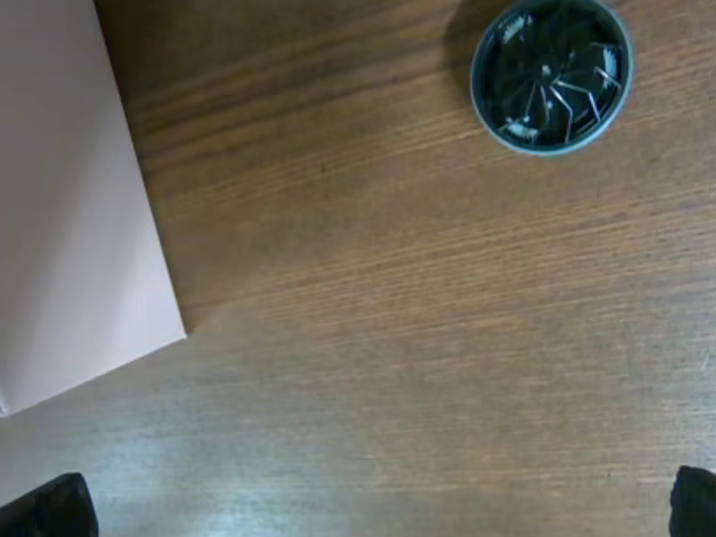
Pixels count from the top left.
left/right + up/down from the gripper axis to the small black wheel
6 cm to the right, then 6 cm up

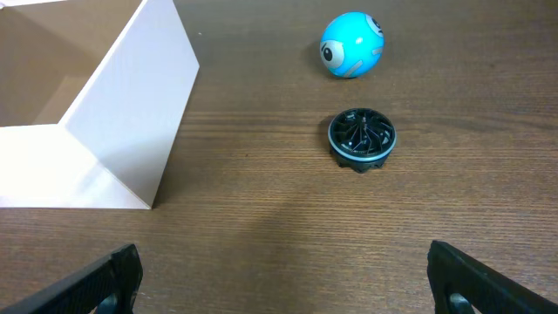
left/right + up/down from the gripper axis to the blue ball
7 cm to the right, then 6 cm up

